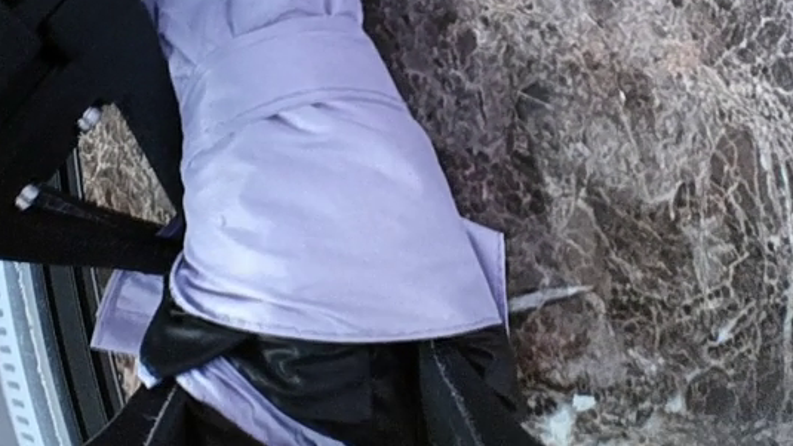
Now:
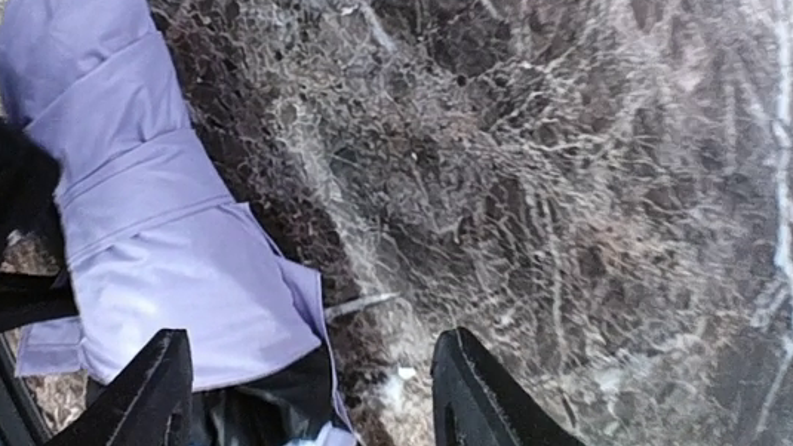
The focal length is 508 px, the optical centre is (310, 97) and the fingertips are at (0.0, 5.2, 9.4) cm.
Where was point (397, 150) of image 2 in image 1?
[602, 87]
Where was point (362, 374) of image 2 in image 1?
[525, 398]
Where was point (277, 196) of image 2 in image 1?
[447, 145]
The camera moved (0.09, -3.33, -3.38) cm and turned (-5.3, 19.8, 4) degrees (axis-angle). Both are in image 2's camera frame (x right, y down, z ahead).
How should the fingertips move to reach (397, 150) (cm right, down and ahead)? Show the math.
Same point in image 1: (602, 87)
Lens distortion: significant, but it mostly cancels in the depth
With the camera's turn undone = (602, 87) rotated by (5.3, -19.8, -4) degrees = (399, 31)
Parallax in y = 31 - 150 = -119 px
Pixels from centre = 31 - 97 = -66 px
Depth = (focal length * move down - pixels from centre * move ahead) / parallax = (508 * (-3.33) - (-66) * (-3.38)) / (-119) = (-1691.64 - 223.08) / (-119) = -1914.72 / (-119) = 16.1 cm
Right of the camera = (x - centre x) * depth / focal length = (397 - 310) * 16.1 / 508 = 2.8 cm
Down from the camera = (y - centre y) * depth / focal length = (150 - 97) * 16.1 / 508 = 1.7 cm
Offset = (right, down, depth) - fingertips = (2.8, 1.7, 16.1) - (0.0, 5.2, 9.4) = (2.8, -3.5, 6.7) cm
Would closing now pinch that exact spot? no
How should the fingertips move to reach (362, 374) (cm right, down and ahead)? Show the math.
Same point in image 1: (525, 398)
Lens distortion: significant, but it mostly cancels in the depth
With the camera's turn undone = (525, 398) rotated by (5.3, -19.8, -4) degrees = (349, 309)
Parallax in y = 309 - 374 = -65 px
Pixels from centre = 309 - 97 = 212 px
Depth = (focal length * move down - pixels from centre * move ahead) / parallax = (508 * (-3.33) - 212 * (-3.38)) / (-65) = (-1691.64 - (-716.56)) / (-65) = -975.08 / (-65) = 15.0 cm
Right of the camera: about 1.7 cm
Down from the camera: about 9.1 cm
Offset = (right, down, depth) - fingertips = (1.7, 9.1, 15.0) - (0.0, 5.2, 9.4) = (1.7, 3.9, 5.6) cm
Would closing now pinch that exact spot? no
